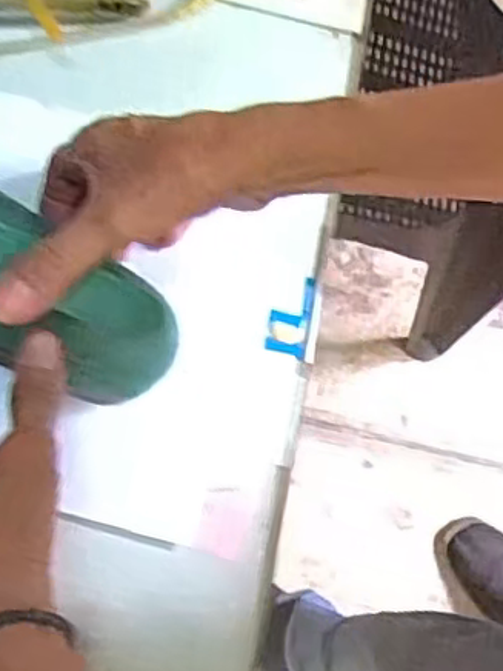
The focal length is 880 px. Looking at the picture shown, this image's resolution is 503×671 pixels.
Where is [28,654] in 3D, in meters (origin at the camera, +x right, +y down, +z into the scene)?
(-0.081, 0.116, 0.336)

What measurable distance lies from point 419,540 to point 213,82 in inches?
32.55

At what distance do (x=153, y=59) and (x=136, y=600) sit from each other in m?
0.319

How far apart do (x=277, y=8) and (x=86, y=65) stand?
0.434ft

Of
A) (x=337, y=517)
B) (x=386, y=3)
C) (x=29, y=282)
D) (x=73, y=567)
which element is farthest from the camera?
(x=337, y=517)

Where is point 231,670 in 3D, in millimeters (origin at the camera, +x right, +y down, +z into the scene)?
(-10, 173, 479)

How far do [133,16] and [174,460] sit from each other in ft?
0.887

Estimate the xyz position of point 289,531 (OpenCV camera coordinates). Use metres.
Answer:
(0.051, 0.255, 1.188)

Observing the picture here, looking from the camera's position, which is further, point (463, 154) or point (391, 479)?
point (391, 479)

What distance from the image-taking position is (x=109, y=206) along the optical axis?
0.386m

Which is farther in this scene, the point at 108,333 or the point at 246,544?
the point at 246,544

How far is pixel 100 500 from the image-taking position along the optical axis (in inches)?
18.81

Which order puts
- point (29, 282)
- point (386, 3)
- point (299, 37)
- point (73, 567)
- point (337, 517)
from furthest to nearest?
point (337, 517)
point (386, 3)
point (299, 37)
point (73, 567)
point (29, 282)

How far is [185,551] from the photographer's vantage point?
486mm

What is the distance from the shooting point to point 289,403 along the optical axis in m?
0.508

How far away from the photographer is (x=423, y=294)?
1.272 meters

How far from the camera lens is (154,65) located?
0.545 meters

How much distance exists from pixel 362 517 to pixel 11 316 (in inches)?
35.15

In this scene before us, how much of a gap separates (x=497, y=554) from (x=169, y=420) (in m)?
0.835

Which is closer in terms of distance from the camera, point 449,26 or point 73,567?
point 73,567

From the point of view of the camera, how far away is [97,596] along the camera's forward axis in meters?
0.469

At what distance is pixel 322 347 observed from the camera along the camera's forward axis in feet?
4.103

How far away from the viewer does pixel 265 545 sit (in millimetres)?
495
